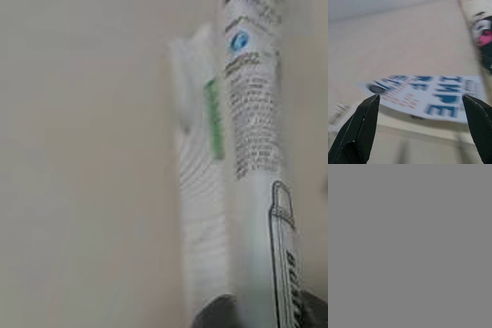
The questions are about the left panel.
Measured from the camera, the spot at <148, 106> sits behind the white tube @ <253, 175> by 0.031 m.
Measured from the camera, the spot at <259, 304> is 0.089 m away.
The spot at <272, 213> has a depth from the camera of 0.090 m.
